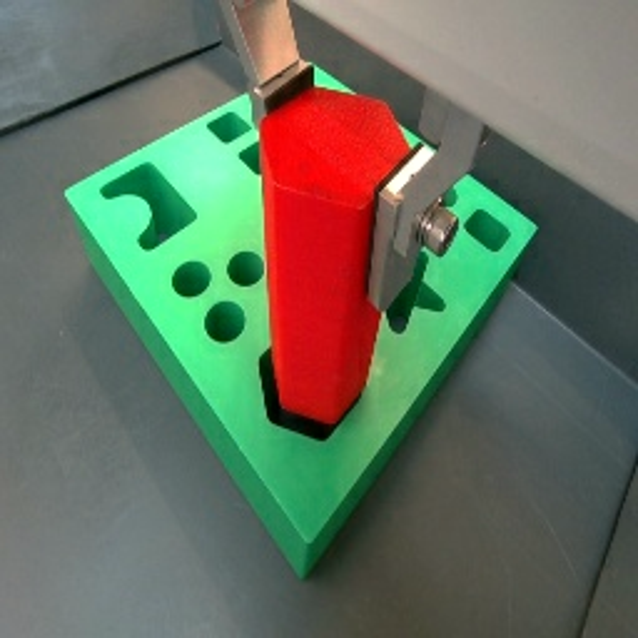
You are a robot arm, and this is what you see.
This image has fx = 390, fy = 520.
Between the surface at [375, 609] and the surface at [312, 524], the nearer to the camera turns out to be the surface at [312, 524].
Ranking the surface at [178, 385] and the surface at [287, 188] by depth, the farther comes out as the surface at [178, 385].
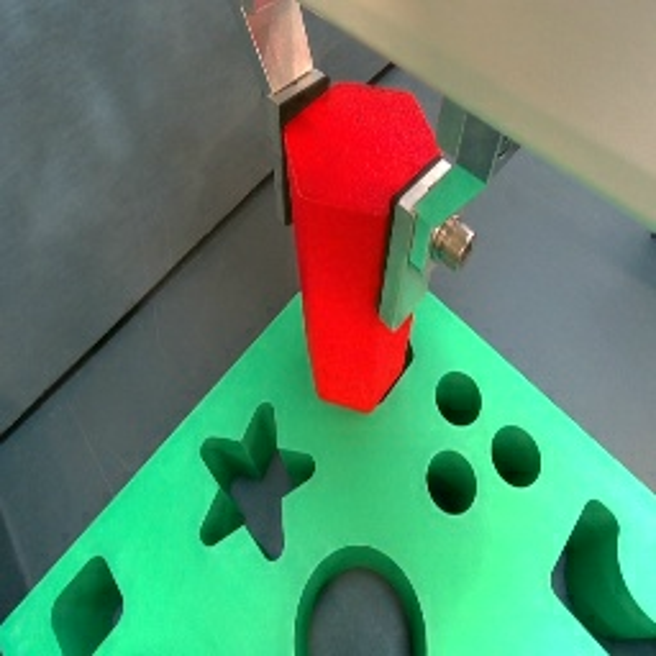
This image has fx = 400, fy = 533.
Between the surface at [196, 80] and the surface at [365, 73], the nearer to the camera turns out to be the surface at [196, 80].
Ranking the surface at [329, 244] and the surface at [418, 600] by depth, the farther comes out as the surface at [418, 600].
